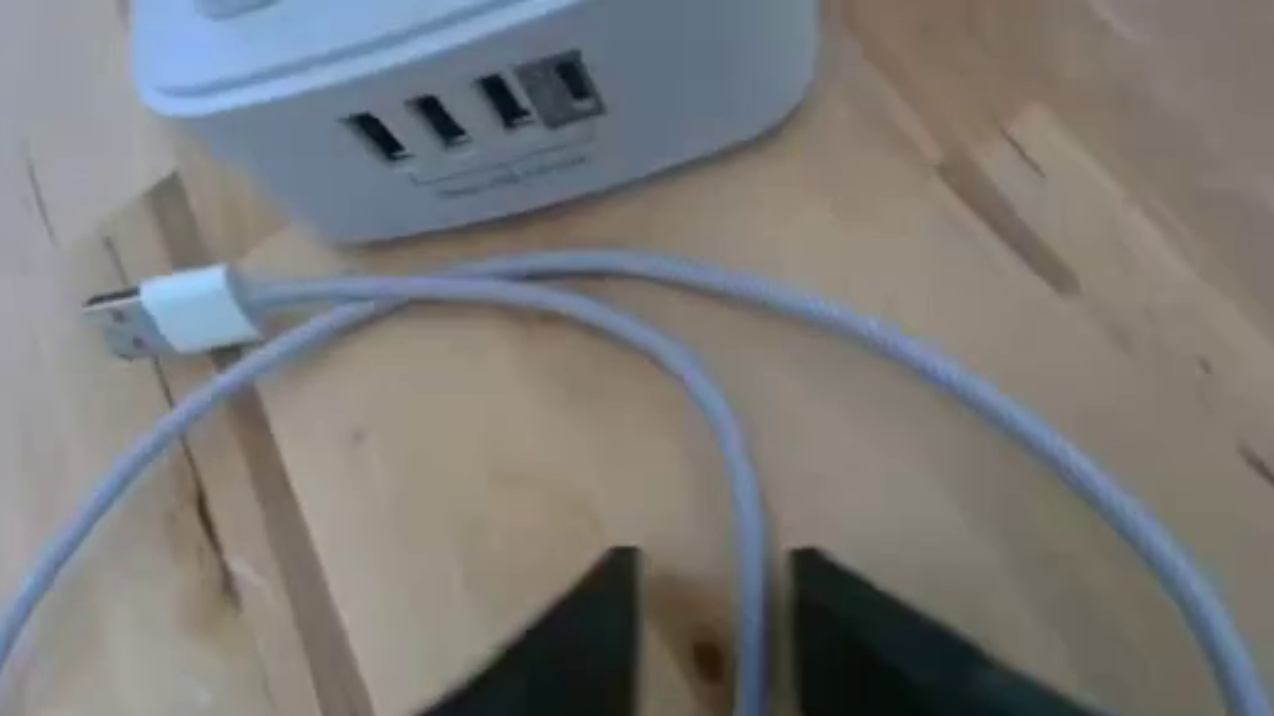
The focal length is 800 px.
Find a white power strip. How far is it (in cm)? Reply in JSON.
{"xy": [416, 114], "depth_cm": 10.7}
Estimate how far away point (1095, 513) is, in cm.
10.2
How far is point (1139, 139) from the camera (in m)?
0.11
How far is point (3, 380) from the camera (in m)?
0.16
